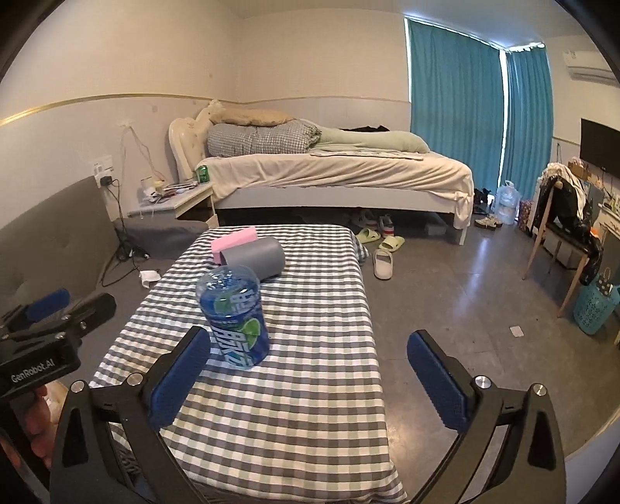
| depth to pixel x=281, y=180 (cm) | 149 |
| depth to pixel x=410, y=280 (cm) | 123 |
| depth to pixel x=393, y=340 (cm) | 89 |
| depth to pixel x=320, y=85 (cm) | 233 |
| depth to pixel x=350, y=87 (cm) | 231 |
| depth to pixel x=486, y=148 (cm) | 239 |
